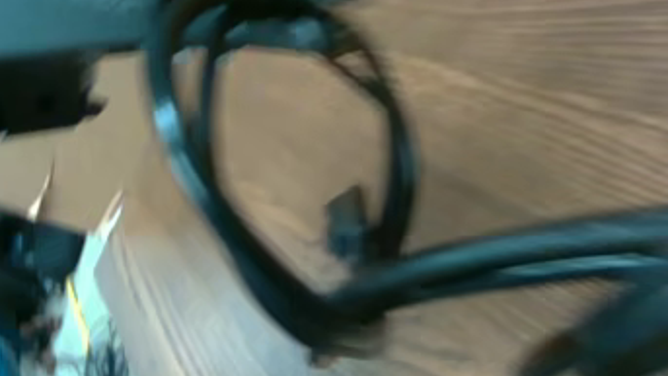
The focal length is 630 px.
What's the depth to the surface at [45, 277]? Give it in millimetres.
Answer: about 3316 millimetres
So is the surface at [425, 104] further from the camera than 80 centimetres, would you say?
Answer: no
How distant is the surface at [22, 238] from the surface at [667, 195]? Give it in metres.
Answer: about 3.413 metres
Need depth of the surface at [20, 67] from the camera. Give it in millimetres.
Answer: about 148 millimetres
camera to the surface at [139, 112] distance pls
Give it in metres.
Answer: about 0.889 metres
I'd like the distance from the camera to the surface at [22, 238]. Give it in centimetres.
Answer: about 320.8 centimetres
